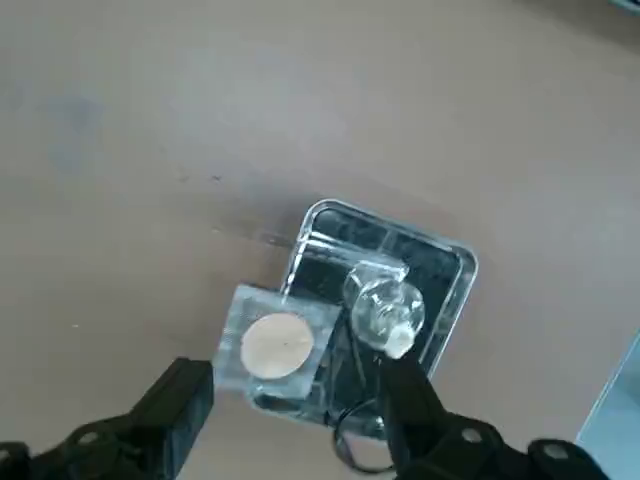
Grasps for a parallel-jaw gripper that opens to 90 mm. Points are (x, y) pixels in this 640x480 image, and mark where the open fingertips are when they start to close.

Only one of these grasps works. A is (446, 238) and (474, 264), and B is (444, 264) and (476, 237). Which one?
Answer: B

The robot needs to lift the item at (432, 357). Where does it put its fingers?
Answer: [[417, 243], [424, 222]]

